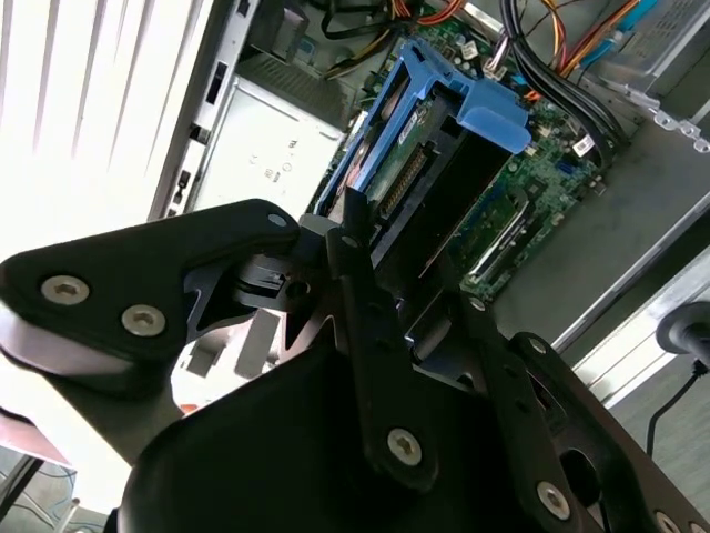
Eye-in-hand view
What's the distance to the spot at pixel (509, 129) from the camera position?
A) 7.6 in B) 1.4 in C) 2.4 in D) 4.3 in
D) 4.3 in
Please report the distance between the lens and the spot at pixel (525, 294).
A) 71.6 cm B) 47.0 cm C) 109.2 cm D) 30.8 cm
B) 47.0 cm
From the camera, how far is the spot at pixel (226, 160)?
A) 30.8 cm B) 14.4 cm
A) 30.8 cm
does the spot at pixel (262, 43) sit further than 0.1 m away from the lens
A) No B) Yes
B) Yes
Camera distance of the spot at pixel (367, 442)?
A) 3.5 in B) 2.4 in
B) 2.4 in
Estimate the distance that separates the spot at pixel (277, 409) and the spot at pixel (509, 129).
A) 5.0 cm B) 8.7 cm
B) 8.7 cm
